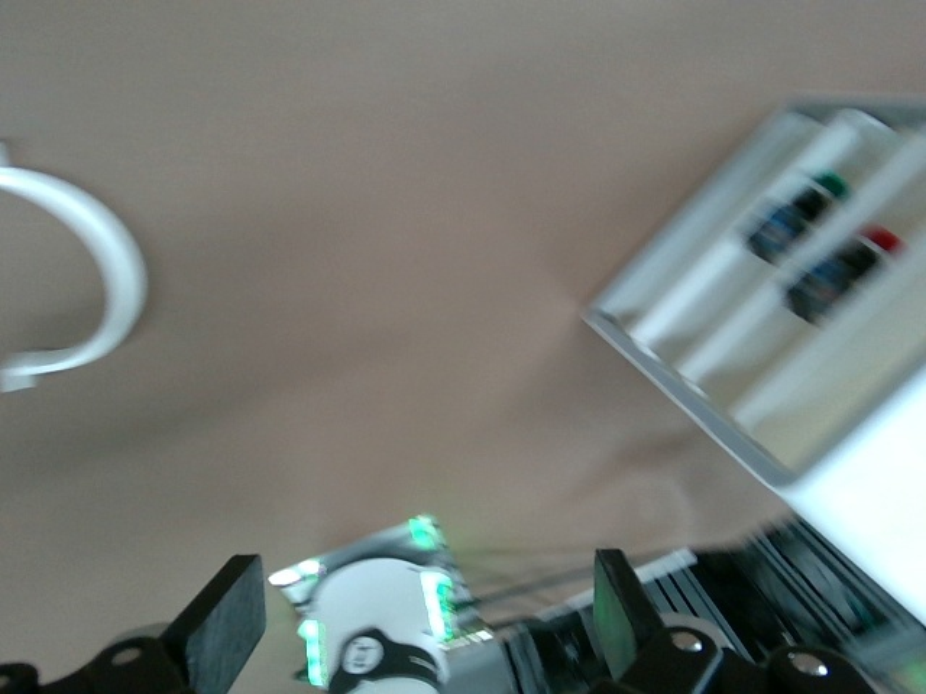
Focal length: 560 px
Shift the hand to face the small bottle near x=847, y=266: how much over and up or down, in cm?
right: 28.9 and up: 10.4
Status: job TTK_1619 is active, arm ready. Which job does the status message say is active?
TTK_1619
How far does the arm still need to advance before the fingertips are even with the small bottle near x=847, y=266, in cm? Just the number.
25.5
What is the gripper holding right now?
It doesn't seem to be holding anything.
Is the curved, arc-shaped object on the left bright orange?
No, it's white.
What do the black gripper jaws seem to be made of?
Hard plastic or metal.
